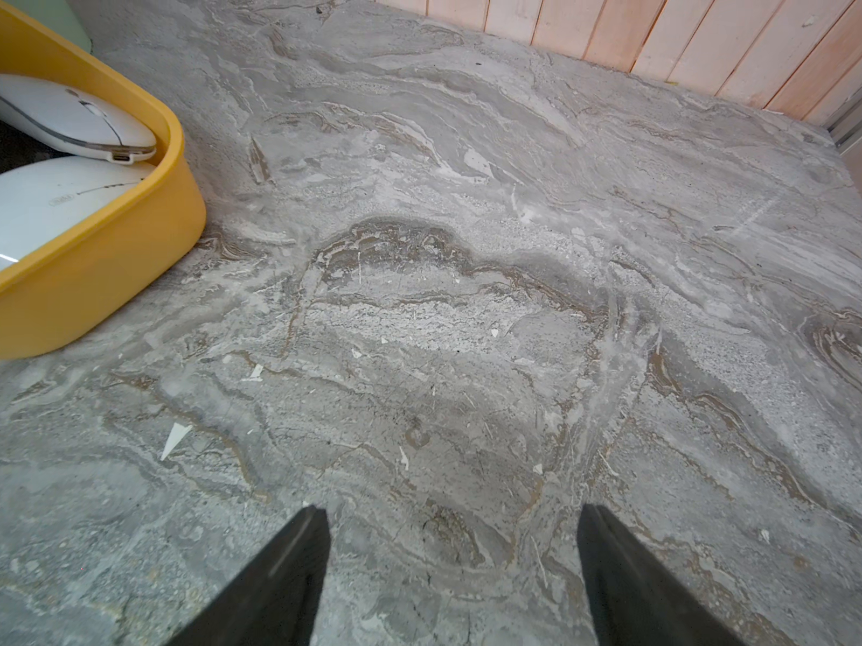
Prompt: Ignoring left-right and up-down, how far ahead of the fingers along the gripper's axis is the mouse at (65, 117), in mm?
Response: 164 mm

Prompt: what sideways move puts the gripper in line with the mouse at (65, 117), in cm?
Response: 22.2 cm to the left

